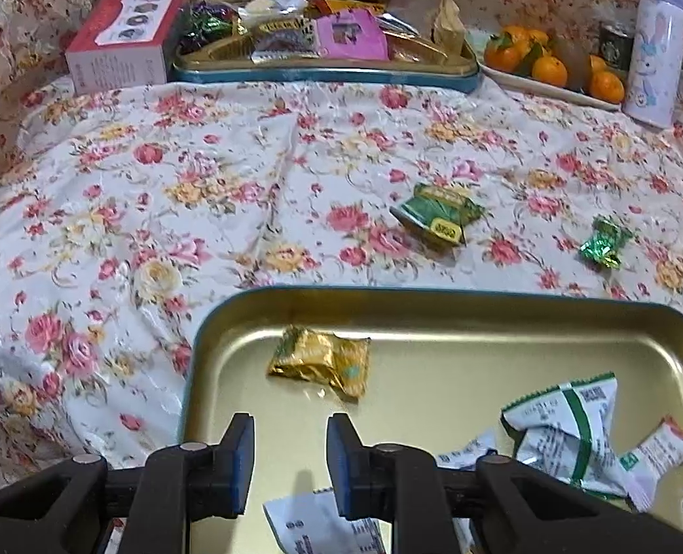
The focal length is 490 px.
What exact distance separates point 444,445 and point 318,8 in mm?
447

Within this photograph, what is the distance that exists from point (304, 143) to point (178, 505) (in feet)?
1.13

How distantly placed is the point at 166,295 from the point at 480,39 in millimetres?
500

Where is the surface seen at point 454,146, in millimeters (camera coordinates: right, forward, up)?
(97, 399, 111)

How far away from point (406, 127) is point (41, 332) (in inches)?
12.90

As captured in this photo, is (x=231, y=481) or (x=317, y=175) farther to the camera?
(x=317, y=175)

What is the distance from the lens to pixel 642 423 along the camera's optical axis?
0.24m

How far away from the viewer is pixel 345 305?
0.845 ft

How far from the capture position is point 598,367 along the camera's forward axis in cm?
26.5

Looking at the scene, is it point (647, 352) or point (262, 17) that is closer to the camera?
point (647, 352)

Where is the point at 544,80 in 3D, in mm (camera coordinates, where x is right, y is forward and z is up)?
(225, 472, 216)

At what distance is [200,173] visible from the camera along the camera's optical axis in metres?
0.35

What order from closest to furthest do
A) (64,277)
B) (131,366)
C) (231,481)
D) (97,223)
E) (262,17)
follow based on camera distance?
(231,481) → (131,366) → (64,277) → (97,223) → (262,17)

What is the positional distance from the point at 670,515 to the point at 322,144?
36.0 centimetres

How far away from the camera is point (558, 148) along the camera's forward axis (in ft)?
1.35

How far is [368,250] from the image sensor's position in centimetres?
31.4

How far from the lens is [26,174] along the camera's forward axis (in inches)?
13.63

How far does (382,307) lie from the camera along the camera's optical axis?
260mm

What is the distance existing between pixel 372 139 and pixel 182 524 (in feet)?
1.20

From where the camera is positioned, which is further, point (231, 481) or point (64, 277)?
point (64, 277)

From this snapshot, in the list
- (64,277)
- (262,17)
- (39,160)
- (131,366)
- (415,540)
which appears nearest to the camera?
(415,540)

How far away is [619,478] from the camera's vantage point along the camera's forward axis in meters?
0.20

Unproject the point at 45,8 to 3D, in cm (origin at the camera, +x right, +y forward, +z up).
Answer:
(-28.1, 36.4, 27.5)
